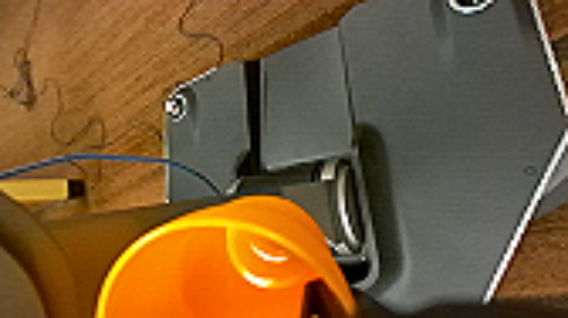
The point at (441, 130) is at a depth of 38.6 centimetres.
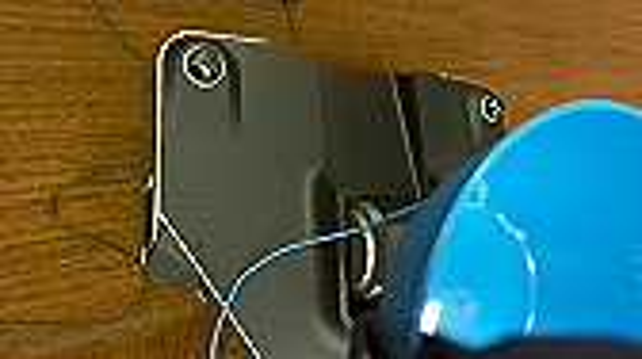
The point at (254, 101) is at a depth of 47.5 centimetres.
